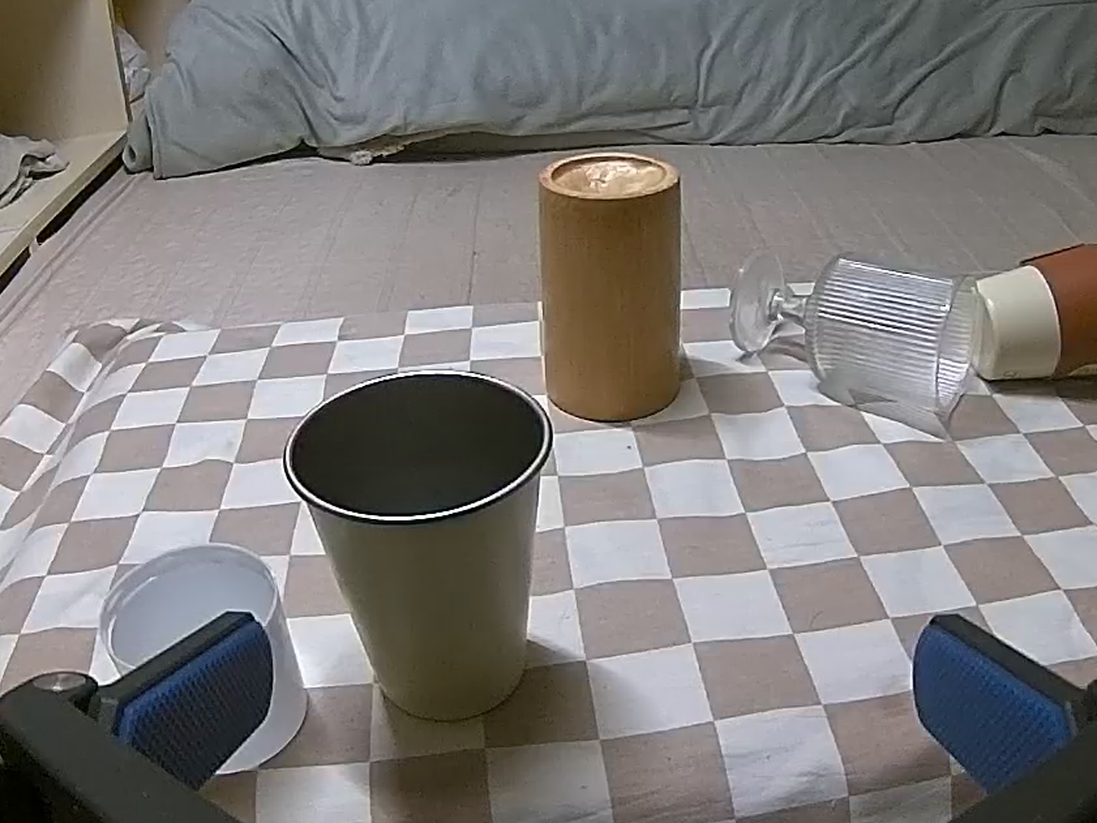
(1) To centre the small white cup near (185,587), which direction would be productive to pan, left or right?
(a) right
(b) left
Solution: b
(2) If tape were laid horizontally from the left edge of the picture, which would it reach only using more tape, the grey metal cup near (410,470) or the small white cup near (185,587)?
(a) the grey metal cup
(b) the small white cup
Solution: a
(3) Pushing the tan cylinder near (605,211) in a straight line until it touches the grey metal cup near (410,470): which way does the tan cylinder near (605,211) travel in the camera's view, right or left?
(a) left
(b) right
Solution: a
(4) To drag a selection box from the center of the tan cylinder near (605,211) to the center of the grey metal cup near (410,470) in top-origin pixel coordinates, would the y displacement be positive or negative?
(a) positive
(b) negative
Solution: a
